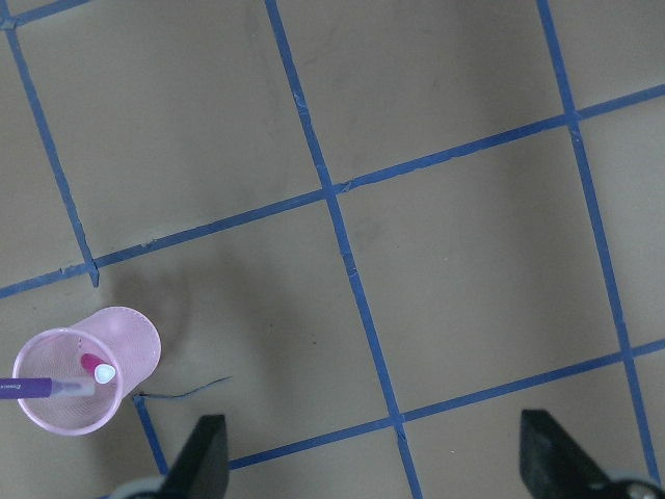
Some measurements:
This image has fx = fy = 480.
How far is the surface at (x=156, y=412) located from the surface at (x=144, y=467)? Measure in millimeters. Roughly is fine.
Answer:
63 mm
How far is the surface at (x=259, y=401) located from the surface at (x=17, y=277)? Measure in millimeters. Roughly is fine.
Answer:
273 mm
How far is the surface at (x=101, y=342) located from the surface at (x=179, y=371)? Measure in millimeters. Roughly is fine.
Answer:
116 mm
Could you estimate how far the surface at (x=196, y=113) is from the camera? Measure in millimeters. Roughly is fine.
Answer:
459 mm
